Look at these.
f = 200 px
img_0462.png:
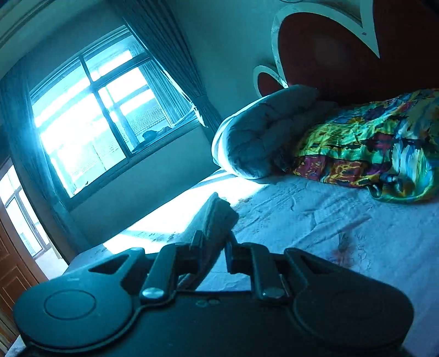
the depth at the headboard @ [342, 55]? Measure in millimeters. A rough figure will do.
It's about 575 millimetres away.
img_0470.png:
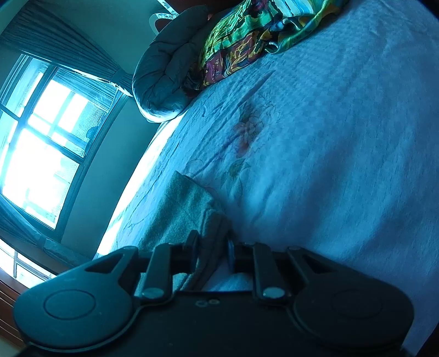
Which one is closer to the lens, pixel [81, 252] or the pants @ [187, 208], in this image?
Pretty sure it's the pants @ [187, 208].
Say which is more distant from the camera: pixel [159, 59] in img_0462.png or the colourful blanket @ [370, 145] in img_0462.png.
Looks like pixel [159, 59] in img_0462.png.
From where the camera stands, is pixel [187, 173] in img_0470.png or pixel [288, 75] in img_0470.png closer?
Pixel [288, 75] in img_0470.png.
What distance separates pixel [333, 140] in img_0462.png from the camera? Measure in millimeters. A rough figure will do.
491 millimetres, roughly.
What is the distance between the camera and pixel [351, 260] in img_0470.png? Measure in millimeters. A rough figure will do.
It's 70 millimetres away.
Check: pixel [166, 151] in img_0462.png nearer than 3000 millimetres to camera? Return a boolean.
true
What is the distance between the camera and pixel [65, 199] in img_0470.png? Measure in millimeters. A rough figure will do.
Somewhere near 1570 millimetres.
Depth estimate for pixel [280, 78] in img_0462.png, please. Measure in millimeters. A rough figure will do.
Pixel [280, 78] in img_0462.png sits about 1065 millimetres away.
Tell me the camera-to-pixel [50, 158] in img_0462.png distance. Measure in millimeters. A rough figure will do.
1625 millimetres from the camera.
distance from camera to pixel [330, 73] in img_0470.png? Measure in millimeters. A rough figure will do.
Pixel [330, 73] in img_0470.png sits about 129 millimetres away.
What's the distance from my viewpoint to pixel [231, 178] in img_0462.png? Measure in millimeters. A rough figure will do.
Approximately 1012 millimetres.
